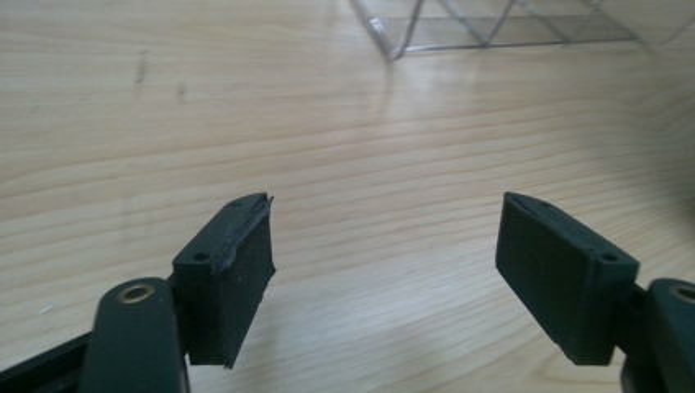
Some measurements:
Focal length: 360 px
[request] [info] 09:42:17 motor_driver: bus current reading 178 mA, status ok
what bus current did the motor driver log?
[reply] the motor driver logged a bus current of 178 mA.
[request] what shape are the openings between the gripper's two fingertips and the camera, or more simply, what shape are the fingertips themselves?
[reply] blocky, with angled edges
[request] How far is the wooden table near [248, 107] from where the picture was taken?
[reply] Around 188 millimetres.
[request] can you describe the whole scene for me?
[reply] two black gripper fingers reach in from the lower left and lower right, held apart with nothing between them. below them is a pale wood-grain surface with a few small dark marks. part of a metal wire object shows at the top edge, and the right side is a bit shadowed.
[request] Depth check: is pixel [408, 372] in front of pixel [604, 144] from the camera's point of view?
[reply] Yes.
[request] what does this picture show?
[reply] an open black gripper over a light wood-grain surface, with part of a metal wire frame at the top.
